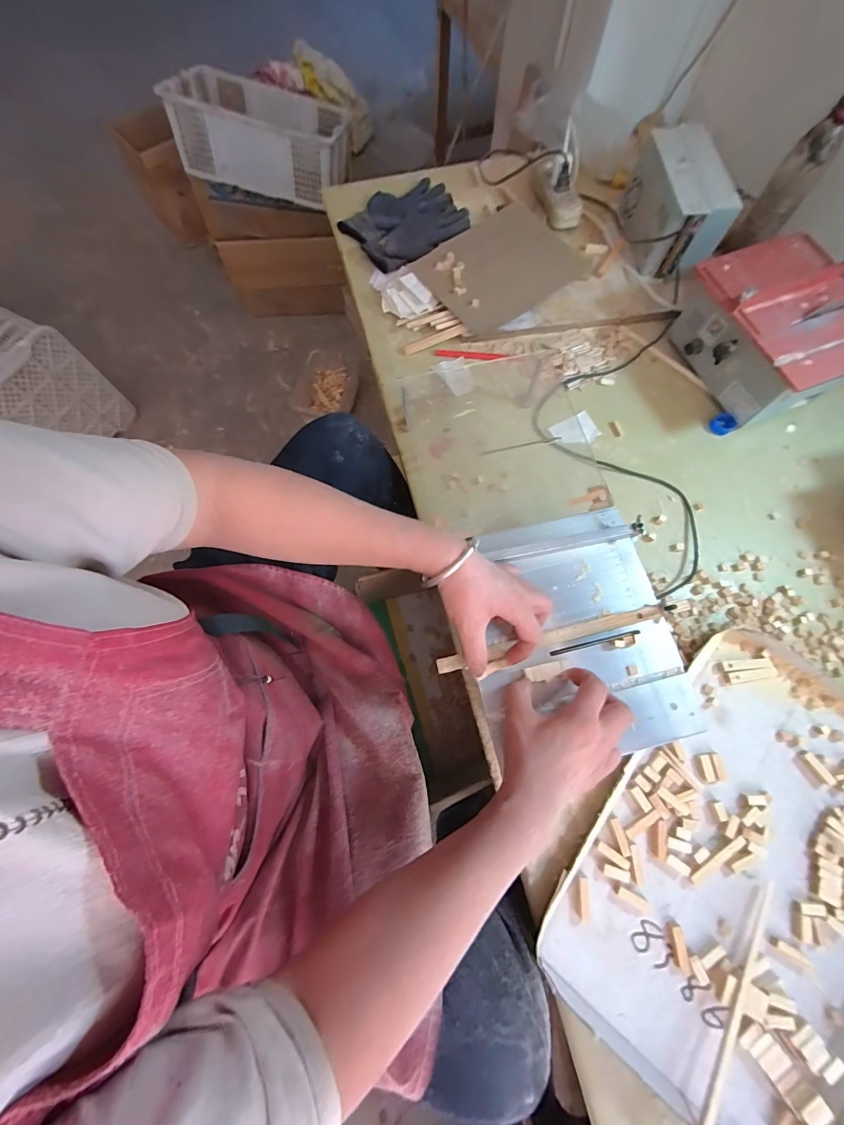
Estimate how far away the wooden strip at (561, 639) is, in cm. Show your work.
Edges: (438, 672), (663, 613)
Actual span ~ 25.7 cm
Span in pixels = sqrt((663 - 438)**2 + (672 - 613)**2) = 233 px
Focal length ~ 390 px
Distance = focal length * actual span / span in pixels = 390 * 25.7 / 233 = 43.0 cm
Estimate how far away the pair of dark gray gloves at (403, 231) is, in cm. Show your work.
Edges: (360, 247), (450, 193)
Actual span ~ 19.0 cm
Span in pixels = sqrt((450 - 360)**2 + (247 - 193)**2) = 105 px
Distance = focal length * actual span / span in pixels = 390 * 19.0 / 105 = 70.6 cm
